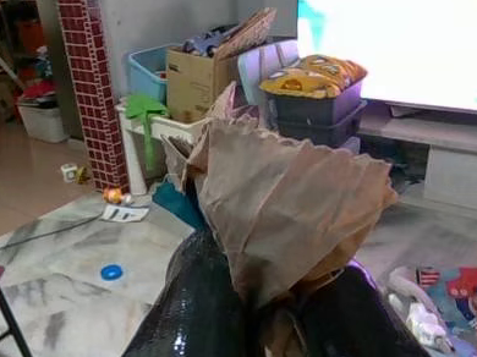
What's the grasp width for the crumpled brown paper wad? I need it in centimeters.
2.3 cm.

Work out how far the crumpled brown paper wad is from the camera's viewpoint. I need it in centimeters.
6.8 cm.

